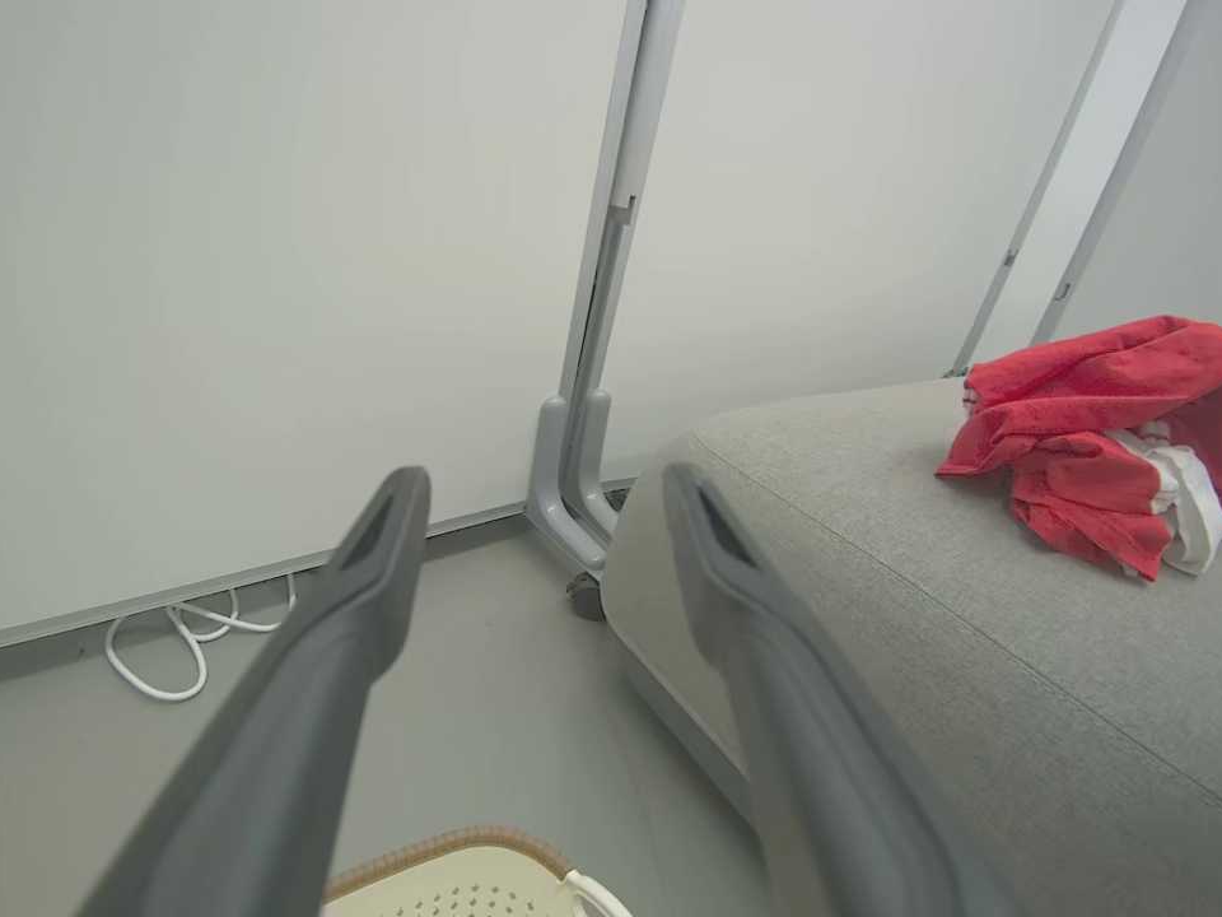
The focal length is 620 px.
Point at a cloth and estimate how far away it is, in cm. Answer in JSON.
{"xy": [1060, 399], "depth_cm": 42.0}
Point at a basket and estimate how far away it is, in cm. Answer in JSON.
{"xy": [484, 870], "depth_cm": 40.0}
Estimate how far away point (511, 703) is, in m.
0.682
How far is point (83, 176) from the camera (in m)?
0.454
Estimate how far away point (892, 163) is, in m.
0.993
